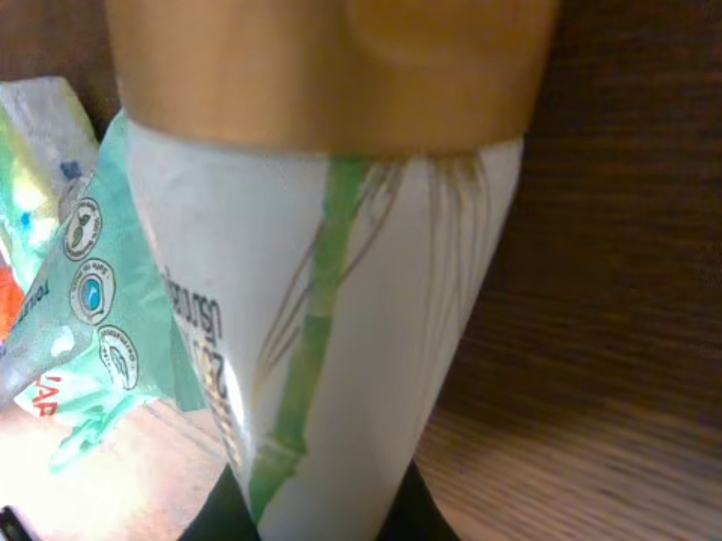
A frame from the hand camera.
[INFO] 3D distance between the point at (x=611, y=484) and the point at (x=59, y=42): 8 inches.
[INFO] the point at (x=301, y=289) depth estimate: 2 inches.
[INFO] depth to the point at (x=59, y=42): 6 inches.
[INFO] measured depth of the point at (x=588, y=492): 3 inches.
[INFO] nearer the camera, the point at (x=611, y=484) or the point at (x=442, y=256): The point at (x=442, y=256).
